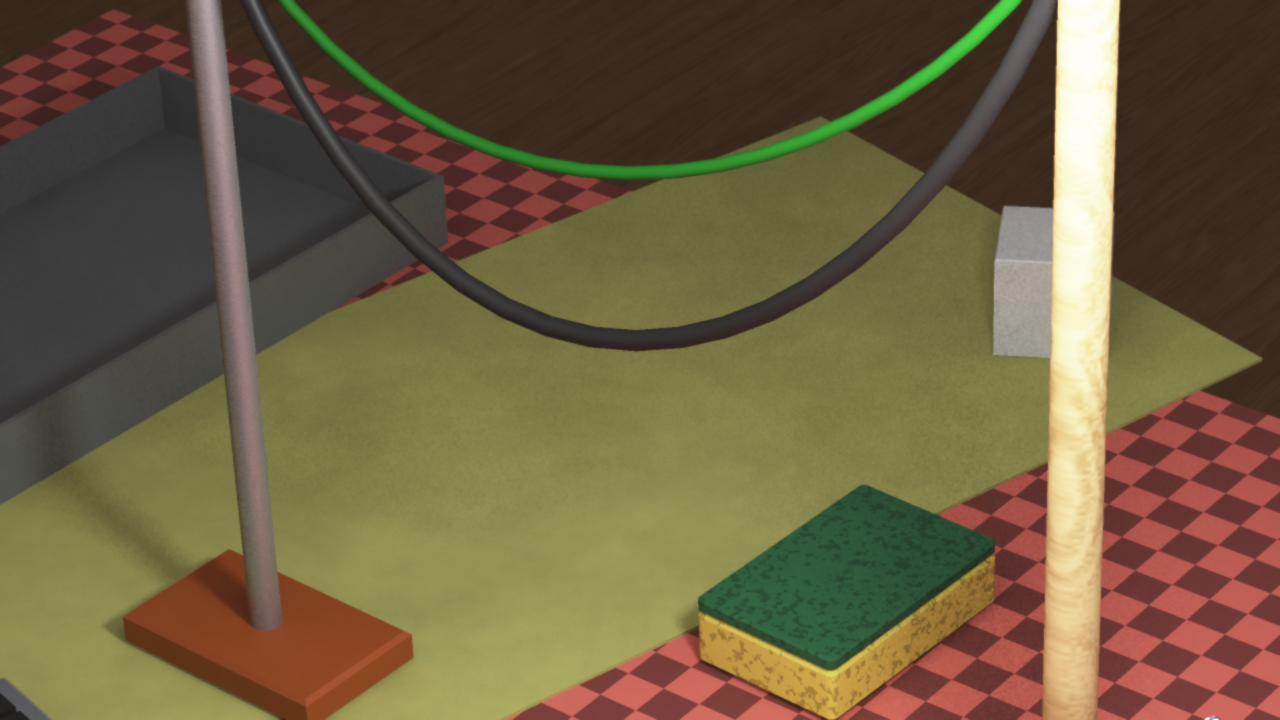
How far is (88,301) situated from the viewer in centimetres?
177.5

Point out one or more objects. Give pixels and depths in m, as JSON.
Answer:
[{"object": "sponge", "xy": [846, 600], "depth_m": 1.506}]

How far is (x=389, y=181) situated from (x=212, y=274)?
9.4 centimetres

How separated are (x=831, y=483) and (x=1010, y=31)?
191.5 centimetres

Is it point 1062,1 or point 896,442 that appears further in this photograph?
point 896,442

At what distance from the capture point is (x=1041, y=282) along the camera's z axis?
5.545ft

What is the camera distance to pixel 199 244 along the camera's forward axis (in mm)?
1816

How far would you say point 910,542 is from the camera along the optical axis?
1538 mm

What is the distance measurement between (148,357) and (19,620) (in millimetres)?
160

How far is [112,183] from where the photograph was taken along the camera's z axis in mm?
1870

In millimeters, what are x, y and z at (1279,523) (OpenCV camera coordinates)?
(258, 66, 1597)

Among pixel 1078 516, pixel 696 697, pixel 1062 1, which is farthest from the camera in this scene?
pixel 696 697

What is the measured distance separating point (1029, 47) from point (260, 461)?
44.4cm

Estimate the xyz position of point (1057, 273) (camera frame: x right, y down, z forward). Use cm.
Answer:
(12.4, -2.6, 117.5)

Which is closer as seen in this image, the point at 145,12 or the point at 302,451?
the point at 302,451

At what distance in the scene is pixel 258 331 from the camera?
1.732 metres

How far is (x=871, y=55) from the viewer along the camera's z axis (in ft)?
11.376

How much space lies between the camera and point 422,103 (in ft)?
11.217
